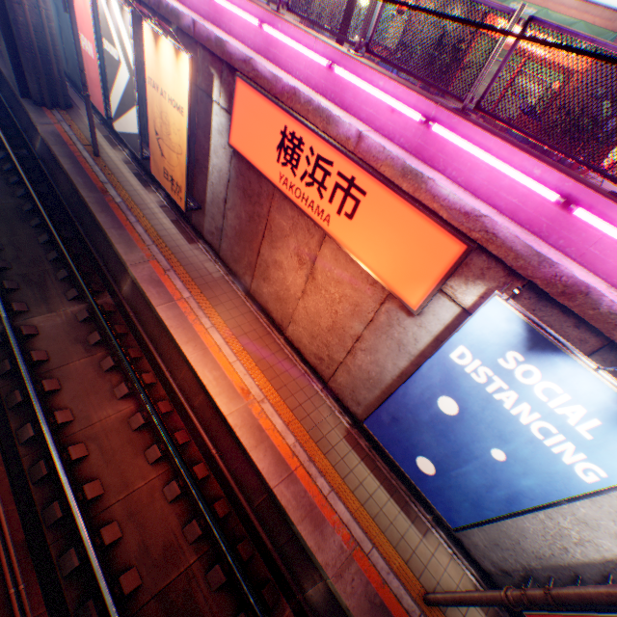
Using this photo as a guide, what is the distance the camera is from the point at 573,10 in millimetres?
10766

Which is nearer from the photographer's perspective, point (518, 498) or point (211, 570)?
point (518, 498)

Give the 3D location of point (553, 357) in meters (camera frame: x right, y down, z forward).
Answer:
(3.15, 0.62, 3.96)

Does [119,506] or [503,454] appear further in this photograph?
[119,506]

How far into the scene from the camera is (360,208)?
5.99 m

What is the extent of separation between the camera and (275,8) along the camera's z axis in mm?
20047

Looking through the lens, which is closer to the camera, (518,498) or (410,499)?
(518,498)

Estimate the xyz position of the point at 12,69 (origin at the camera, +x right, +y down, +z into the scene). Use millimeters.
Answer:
(-13746, -11064, 14305)

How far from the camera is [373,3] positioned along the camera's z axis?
5.38 metres

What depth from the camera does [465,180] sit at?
194 inches

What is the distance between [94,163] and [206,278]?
7.96 m

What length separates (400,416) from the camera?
20.6 feet

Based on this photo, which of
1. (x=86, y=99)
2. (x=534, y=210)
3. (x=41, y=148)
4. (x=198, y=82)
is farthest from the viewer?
(x=41, y=148)

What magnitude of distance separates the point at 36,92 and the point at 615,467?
2308cm

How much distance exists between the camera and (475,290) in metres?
5.02

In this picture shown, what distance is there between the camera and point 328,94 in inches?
245

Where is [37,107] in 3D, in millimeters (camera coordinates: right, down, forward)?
(-12948, -9590, 14719)

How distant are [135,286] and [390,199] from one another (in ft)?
28.5

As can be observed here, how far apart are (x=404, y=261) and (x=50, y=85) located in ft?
62.7

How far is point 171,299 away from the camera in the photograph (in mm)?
9594

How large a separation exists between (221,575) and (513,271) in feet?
26.6

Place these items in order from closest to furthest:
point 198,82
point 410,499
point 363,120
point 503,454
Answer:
point 503,454, point 363,120, point 410,499, point 198,82

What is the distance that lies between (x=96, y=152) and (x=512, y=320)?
16461 millimetres
